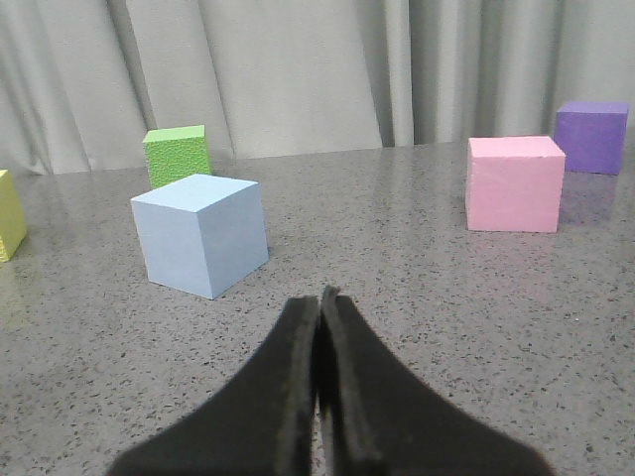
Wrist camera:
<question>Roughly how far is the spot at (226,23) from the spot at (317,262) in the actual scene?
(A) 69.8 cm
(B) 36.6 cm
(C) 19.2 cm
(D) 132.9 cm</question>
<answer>B</answer>
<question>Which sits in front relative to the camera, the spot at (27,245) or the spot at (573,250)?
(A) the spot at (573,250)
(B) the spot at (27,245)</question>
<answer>A</answer>
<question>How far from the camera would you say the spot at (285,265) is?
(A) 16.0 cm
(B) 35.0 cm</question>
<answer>B</answer>
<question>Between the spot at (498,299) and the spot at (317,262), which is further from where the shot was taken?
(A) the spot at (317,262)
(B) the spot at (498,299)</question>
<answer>A</answer>
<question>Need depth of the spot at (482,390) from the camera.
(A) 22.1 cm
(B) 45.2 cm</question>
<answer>A</answer>
